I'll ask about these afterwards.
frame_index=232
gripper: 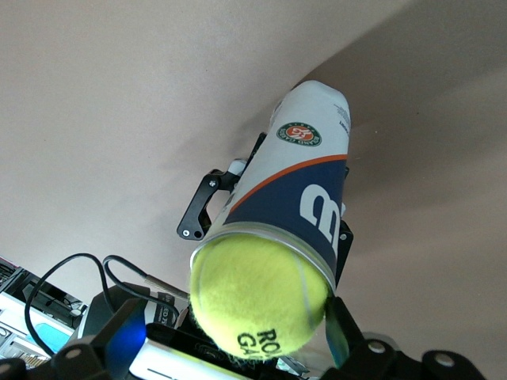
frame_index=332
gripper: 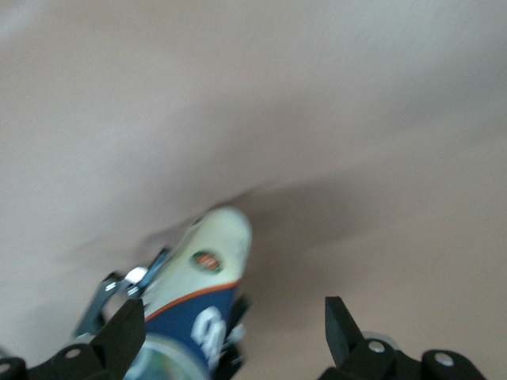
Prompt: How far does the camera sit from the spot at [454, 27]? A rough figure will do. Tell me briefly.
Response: I'd say 11 inches.

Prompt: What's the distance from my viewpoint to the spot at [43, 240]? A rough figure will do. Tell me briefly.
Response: 16 inches, roughly.

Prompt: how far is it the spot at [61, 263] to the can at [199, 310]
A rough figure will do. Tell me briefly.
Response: The distance is about 12 inches.

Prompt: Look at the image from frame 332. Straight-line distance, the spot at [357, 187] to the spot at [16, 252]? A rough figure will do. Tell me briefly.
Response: roughly 19 inches

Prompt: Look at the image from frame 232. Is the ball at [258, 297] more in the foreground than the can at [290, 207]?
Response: yes

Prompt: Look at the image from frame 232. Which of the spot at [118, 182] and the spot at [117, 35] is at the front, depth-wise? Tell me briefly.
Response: The spot at [117, 35], it seems.

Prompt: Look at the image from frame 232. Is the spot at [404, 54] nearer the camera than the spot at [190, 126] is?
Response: yes

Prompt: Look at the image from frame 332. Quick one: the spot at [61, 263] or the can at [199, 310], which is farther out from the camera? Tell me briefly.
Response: The spot at [61, 263], by depth.

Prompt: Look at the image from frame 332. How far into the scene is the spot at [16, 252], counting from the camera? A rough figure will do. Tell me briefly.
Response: That's 17 inches.

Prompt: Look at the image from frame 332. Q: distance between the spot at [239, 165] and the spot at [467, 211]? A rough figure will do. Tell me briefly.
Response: Straight line: 10 inches.

